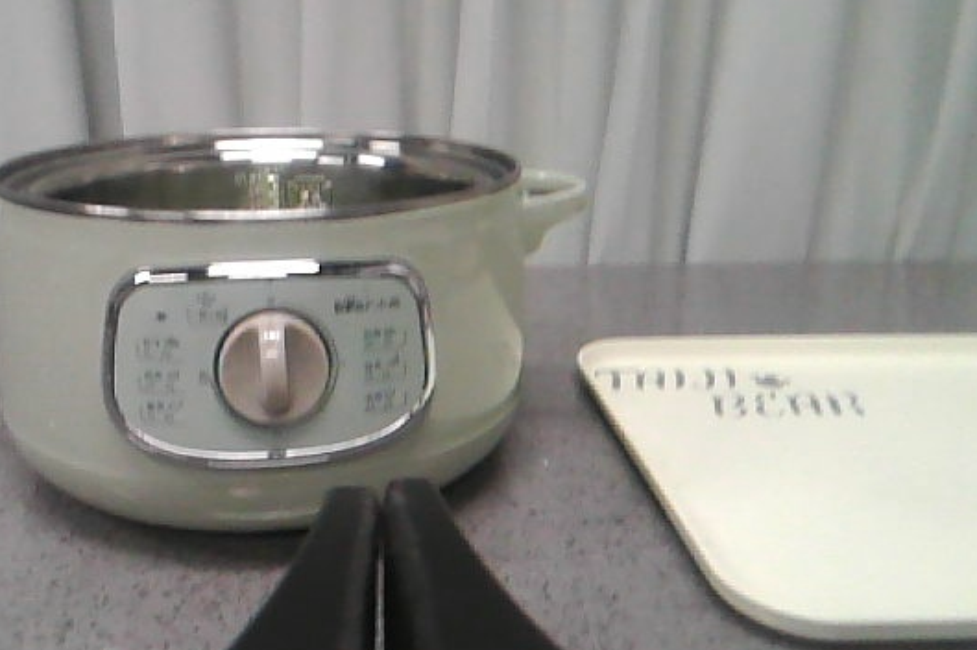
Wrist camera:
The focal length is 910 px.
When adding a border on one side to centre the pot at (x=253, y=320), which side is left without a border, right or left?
right

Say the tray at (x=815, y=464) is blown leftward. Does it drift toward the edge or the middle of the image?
the middle

